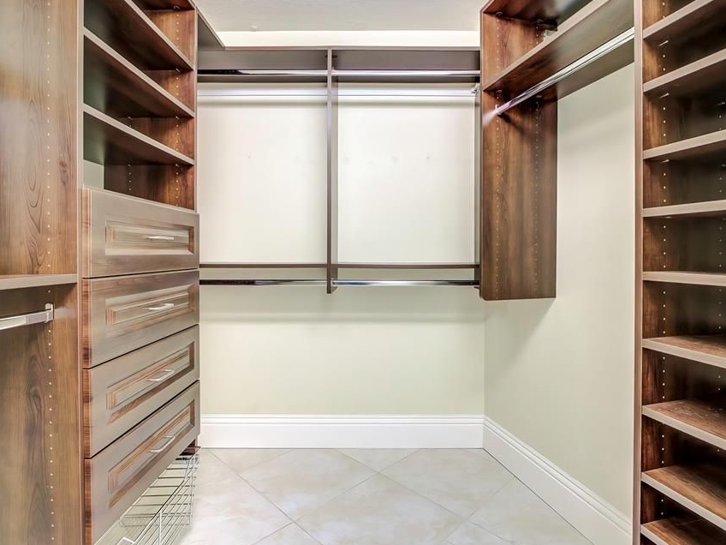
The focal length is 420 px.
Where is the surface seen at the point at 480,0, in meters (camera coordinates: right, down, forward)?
(0.59, -1.35, 2.07)

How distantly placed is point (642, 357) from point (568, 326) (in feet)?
2.54

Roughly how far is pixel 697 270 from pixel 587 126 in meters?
0.85

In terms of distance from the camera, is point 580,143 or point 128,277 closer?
point 128,277

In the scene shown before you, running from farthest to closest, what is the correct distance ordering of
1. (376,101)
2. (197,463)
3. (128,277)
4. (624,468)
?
(376,101) → (197,463) → (624,468) → (128,277)

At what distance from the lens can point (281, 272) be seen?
250cm

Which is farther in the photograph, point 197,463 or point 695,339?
point 197,463

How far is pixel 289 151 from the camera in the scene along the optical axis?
8.07 ft

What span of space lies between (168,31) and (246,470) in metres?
2.10

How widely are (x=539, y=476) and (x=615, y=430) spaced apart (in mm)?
548

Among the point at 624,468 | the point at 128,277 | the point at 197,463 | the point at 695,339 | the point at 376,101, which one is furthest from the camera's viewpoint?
the point at 376,101

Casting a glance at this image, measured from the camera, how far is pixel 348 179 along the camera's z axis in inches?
96.6

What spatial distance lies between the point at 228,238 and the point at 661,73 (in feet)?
7.04

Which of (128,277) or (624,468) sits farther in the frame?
(624,468)

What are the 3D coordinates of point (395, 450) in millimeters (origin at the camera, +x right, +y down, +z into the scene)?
(191, 1036, 2444)

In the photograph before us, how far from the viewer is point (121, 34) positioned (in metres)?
1.50

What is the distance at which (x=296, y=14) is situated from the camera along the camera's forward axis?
2238 mm

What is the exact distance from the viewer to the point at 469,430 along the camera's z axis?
2.46m

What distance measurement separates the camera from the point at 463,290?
248 cm

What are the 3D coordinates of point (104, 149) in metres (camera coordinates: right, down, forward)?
(-0.95, -0.45, 1.59)

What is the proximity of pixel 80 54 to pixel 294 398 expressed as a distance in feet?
6.42

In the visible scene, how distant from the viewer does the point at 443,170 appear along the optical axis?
2429mm

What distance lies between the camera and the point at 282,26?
2.38 meters
